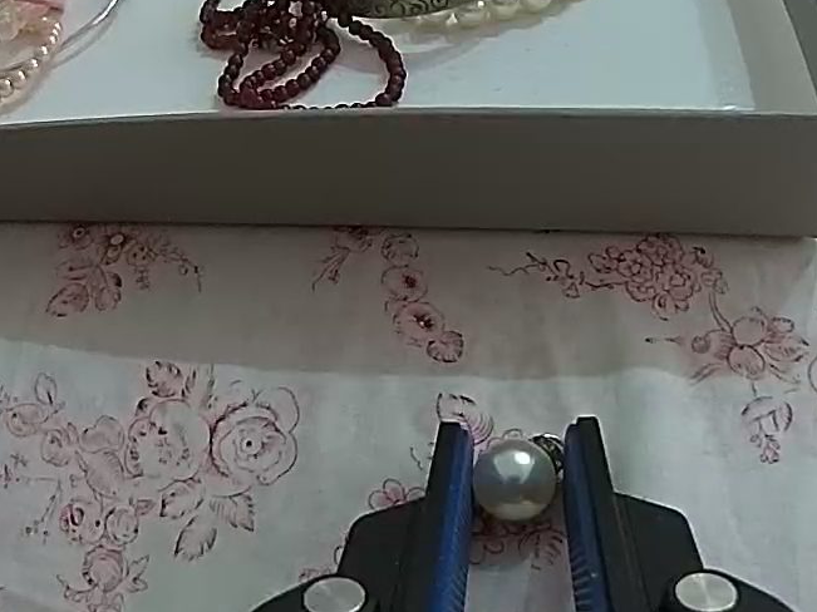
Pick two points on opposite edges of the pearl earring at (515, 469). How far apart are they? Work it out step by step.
True size ≈ 1.5 cm
Edge pixels: (515, 433), (515, 524)
Apparent size = 524 − 433 = 91 px
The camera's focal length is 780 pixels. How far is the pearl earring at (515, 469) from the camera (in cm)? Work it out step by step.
Depth = focal length × true size ÷ apparent size = 780 × 1.5 ÷ 91 = 12.9 cm
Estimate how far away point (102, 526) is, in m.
0.120
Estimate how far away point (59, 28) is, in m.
0.213
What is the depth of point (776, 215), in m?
0.151
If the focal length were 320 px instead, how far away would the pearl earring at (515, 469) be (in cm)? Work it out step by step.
Depth = focal length × true size ÷ apparent size = 320 × 1.5 ÷ 91 = 5.3 cm
